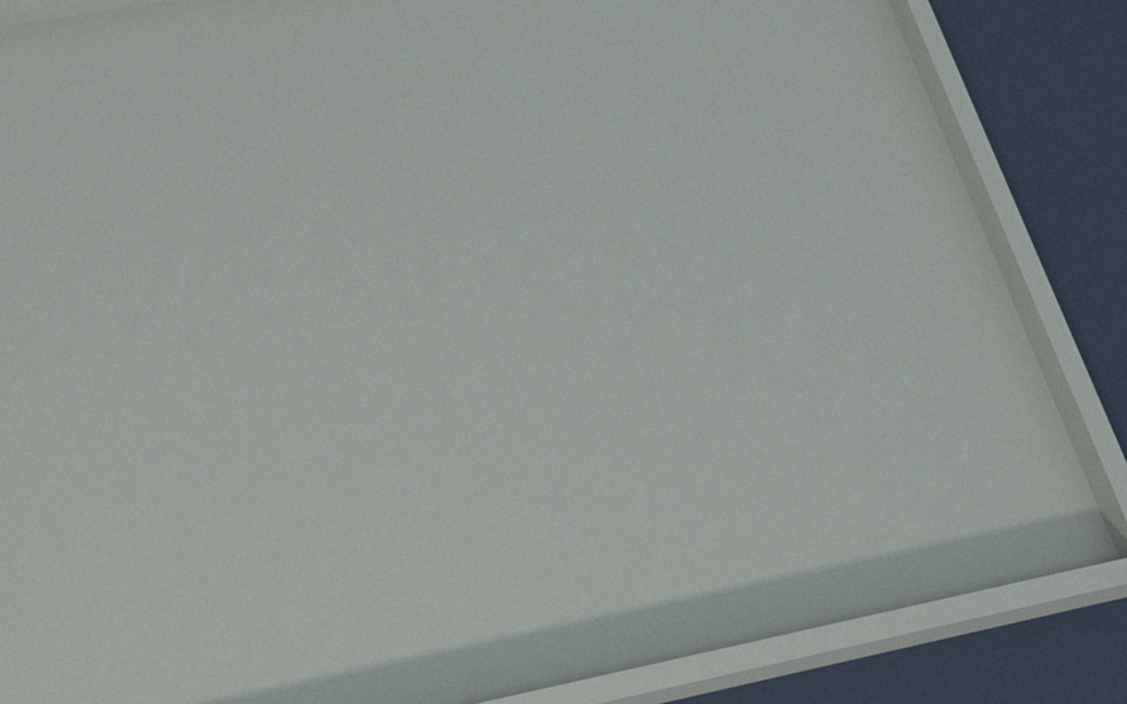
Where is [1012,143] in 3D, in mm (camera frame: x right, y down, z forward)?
(103, -48, 347)

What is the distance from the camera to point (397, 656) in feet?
0.933

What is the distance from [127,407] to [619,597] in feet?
0.347

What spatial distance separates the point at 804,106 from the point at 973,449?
89 millimetres

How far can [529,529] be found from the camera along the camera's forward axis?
0.297 meters

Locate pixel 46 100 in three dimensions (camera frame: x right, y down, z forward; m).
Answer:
(-0.115, -0.056, 0.337)

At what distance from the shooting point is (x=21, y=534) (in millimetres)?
292

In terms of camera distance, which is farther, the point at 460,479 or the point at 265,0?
the point at 265,0

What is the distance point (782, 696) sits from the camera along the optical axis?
0.287 metres

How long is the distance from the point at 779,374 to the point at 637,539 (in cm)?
4.8

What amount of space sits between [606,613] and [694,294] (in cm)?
7.3

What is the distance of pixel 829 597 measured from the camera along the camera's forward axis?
29.4cm

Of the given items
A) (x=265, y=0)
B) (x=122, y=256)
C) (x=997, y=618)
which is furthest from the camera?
(x=265, y=0)

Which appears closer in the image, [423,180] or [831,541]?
[831,541]

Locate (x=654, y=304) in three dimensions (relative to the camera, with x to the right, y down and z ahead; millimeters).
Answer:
(19, -10, 321)

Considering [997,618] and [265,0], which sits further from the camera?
[265,0]

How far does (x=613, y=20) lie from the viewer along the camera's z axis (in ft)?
1.161

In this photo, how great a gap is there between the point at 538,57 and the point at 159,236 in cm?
9.5

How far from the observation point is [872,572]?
0.296m

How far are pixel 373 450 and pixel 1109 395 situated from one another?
0.154m

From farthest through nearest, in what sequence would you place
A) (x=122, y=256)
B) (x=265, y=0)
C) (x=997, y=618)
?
(x=265, y=0) → (x=122, y=256) → (x=997, y=618)

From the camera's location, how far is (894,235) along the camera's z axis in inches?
13.03

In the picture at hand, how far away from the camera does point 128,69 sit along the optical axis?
341mm
